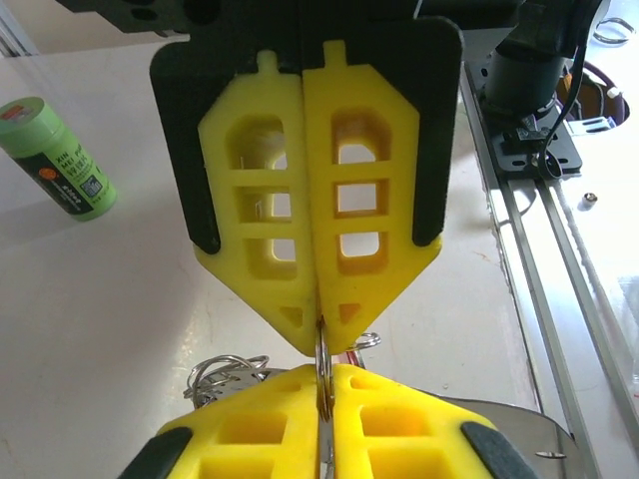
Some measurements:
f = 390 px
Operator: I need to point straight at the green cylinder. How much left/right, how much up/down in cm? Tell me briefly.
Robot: 23.0 cm left and 0.9 cm up, then it's aligned.
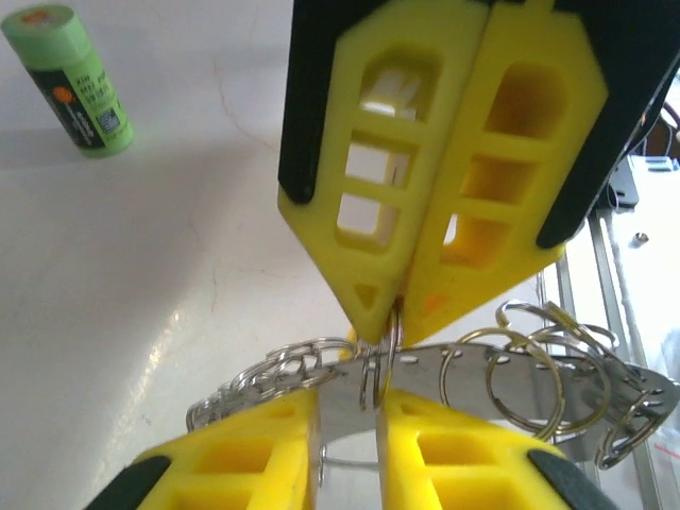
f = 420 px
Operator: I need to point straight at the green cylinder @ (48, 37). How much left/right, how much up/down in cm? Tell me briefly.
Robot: 20.5 cm left and 8.3 cm up, then it's aligned.
